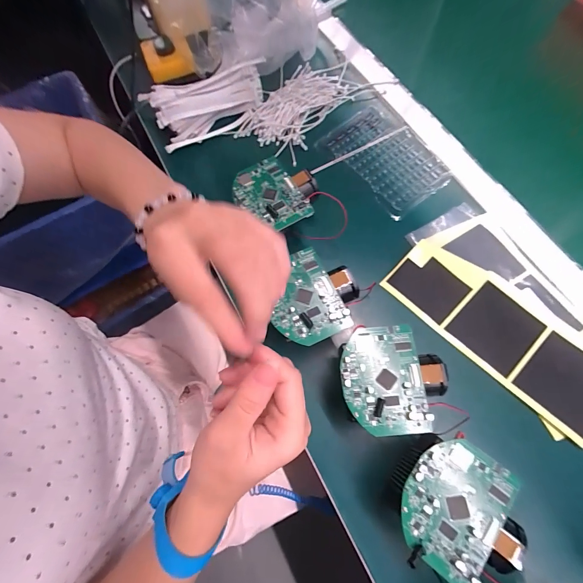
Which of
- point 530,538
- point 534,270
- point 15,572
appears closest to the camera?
point 15,572

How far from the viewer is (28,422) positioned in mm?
178

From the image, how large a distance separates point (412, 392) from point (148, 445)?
0.262 metres

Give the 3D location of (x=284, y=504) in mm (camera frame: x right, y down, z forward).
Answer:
(-11, 327, 465)

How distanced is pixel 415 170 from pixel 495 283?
0.608 ft

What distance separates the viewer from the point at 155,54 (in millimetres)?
450

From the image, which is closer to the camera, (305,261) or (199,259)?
(199,259)

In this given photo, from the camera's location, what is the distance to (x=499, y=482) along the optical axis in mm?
241

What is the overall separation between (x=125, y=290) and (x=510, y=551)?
100.0 cm

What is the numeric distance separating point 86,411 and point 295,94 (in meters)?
0.456

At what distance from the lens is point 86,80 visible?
71.8 cm

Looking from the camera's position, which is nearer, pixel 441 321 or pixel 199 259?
pixel 199 259

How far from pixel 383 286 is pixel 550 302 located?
19.3 cm

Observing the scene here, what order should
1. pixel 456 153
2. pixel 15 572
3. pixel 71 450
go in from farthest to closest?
pixel 456 153
pixel 71 450
pixel 15 572

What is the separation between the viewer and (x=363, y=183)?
0.413 metres

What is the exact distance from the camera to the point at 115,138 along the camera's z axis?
0.274 m

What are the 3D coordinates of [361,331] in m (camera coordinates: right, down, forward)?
(0.066, 0.037, 0.285)

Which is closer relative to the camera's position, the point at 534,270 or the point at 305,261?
the point at 305,261

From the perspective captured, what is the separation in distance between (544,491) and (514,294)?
0.202 meters

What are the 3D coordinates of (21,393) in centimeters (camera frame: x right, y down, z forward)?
(-16.2, 6.1, 18.2)

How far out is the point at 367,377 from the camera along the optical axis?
27.0 centimetres

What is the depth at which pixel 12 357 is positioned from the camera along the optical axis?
0.609ft

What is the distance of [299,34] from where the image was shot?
19.76 inches
